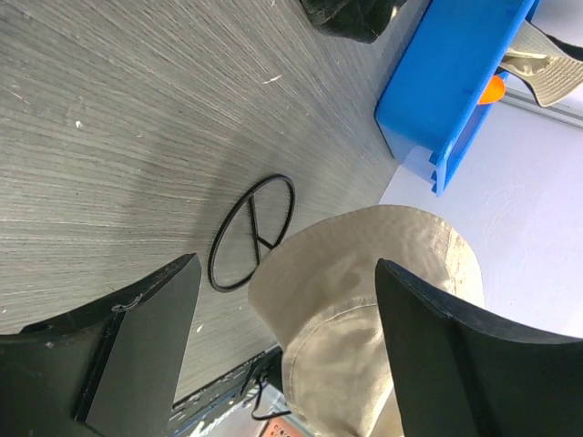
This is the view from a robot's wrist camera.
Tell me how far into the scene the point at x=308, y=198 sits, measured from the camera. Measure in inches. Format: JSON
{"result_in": 18.8}
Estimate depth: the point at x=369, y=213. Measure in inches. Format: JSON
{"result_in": 11.9}
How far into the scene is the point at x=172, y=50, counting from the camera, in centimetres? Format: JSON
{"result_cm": 19.7}
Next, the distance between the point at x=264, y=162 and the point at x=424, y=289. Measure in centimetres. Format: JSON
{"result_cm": 25.5}
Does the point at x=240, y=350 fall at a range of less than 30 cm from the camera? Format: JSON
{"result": false}
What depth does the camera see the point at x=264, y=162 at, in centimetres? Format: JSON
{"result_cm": 34.0}
